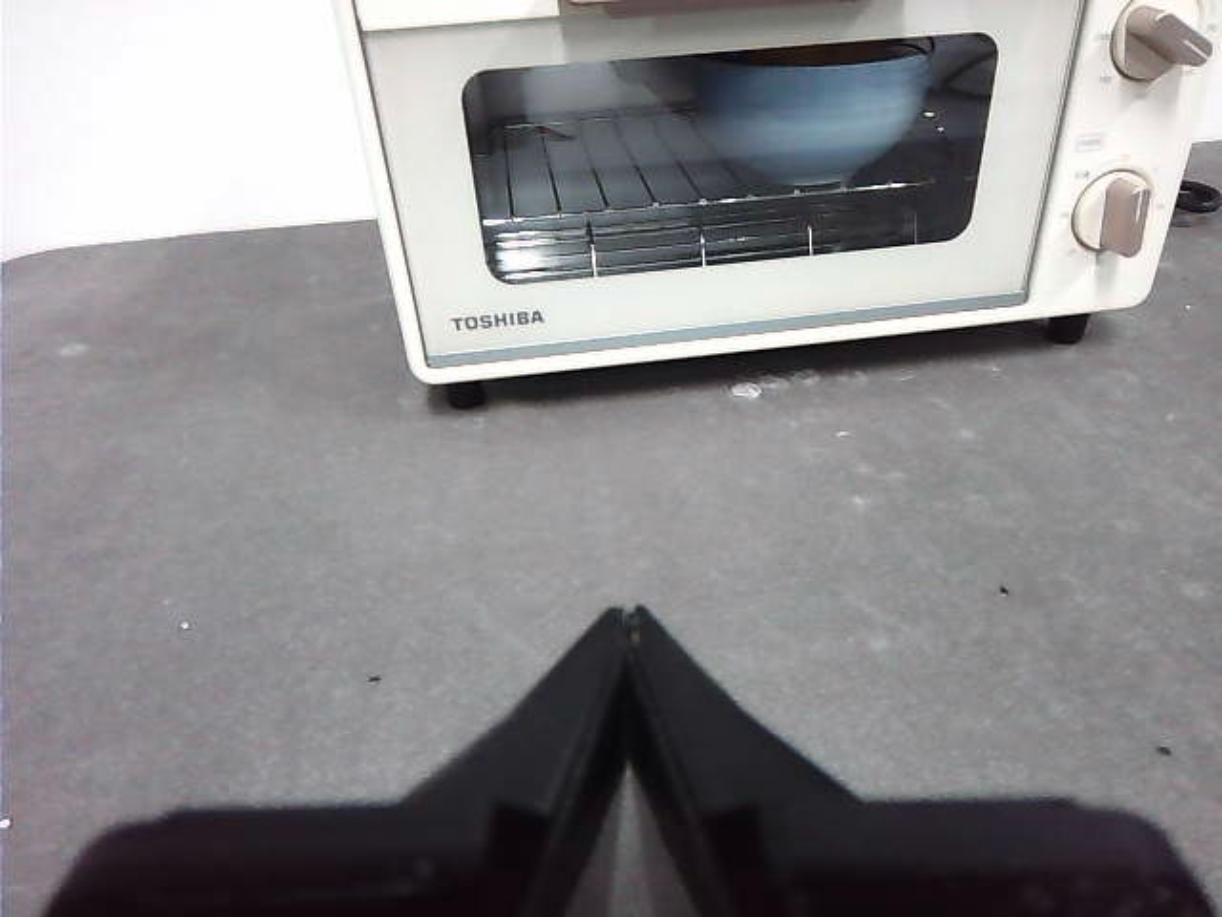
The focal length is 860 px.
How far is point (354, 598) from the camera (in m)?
0.313
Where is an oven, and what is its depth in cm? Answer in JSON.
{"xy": [762, 287], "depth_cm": 39.9}
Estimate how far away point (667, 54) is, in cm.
33.6
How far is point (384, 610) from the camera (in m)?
0.307
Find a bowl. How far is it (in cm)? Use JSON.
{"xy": [806, 111], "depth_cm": 35.7}
